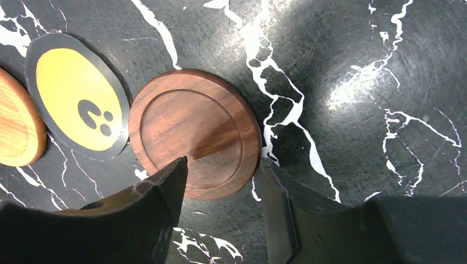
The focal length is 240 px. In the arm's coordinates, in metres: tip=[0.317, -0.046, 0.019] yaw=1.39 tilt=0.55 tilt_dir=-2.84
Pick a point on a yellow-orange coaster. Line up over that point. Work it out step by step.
Yellow-orange coaster: pixel (75, 88)
Going straight down, the gripper lands at: (222, 160)
Offset right in the image ≈ -0.108 m
Offset up in the image ≈ 0.039 m
Image right, in the arm's axes = (cos(yaw), sin(yaw)) = (cos(1.39), sin(1.39)) = (0.180, 0.984)
Image up, in the arm's axes = (-sin(yaw), cos(yaw)) = (-0.984, 0.180)
Move = offset right * image right + offset up * image up = -0.108 * (0.180, 0.984) + 0.039 * (-0.984, 0.180) = (-0.058, -0.099) m
Goal = tip + move = (0.317, -0.046) + (-0.058, -0.099) = (0.259, -0.145) m
Distance to move = sqrt((-0.058)^2 + (-0.099)^2) = 0.115 m
Lined up before the move (within 0.02 m)? 0.115 >= 0.02, so no
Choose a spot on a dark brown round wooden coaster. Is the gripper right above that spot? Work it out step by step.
Dark brown round wooden coaster: pixel (193, 120)
Going straight down, the gripper lands at: (222, 160)
Offset right in the image ≈ -0.018 m
Offset up in the image ≈ 0.025 m
Image right, in the arm's axes = (cos(yaw), sin(yaw)) = (cos(1.39), sin(1.39)) = (0.180, 0.984)
Image up, in the arm's axes = (-sin(yaw), cos(yaw)) = (-0.984, 0.180)
Move = offset right * image right + offset up * image up = -0.018 * (0.180, 0.984) + 0.025 * (-0.984, 0.180) = (-0.028, -0.013) m
Goal = tip + move = (0.317, -0.046) + (-0.028, -0.013) = (0.289, -0.059) m
Distance to move = sqrt((-0.028)^2 + (-0.013)^2) = 0.031 m
Lined up (within 0.02 m)? 0.031 >= 0.02, so no
